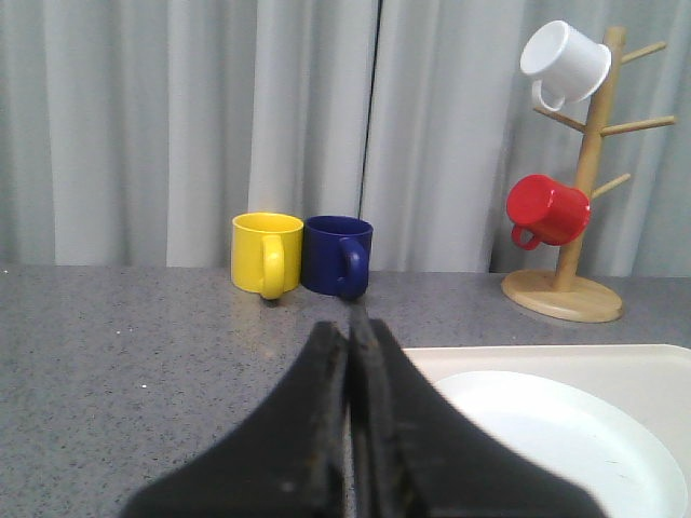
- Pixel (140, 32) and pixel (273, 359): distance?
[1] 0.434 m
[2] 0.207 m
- 1
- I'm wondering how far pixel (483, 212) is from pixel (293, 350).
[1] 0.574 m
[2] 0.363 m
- 2
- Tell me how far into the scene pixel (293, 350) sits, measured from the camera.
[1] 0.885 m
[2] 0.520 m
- 2
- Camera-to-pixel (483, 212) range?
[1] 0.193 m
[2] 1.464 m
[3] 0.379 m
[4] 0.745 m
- 4
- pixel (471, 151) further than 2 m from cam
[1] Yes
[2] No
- 2
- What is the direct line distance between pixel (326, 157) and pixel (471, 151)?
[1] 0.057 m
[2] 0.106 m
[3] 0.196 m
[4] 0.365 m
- 3
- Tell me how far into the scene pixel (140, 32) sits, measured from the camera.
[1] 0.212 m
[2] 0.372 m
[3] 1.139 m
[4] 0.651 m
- 4
